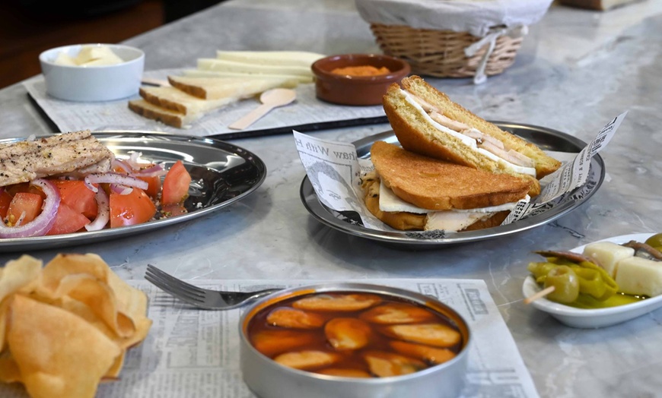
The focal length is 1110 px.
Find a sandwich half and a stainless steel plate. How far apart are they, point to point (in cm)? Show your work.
Sandwich half: at (459, 134), depth ≈ 82.2 cm
Stainless steel plate: at (471, 235), depth ≈ 70.3 cm
Offset in the image plane ≈ 7.2 cm
Depth offset = 82.2 - 70.3 = 11.9 cm
Straight-line distance = sqrt(offset in the image plane^2 + depth offset^2) = sqrt(7.2^2 + 11.9^2) = 13.9 cm
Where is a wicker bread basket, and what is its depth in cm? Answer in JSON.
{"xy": [444, 51], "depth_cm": 110.9}
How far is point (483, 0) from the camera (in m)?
1.08
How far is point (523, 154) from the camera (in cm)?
83.0
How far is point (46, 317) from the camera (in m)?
0.58
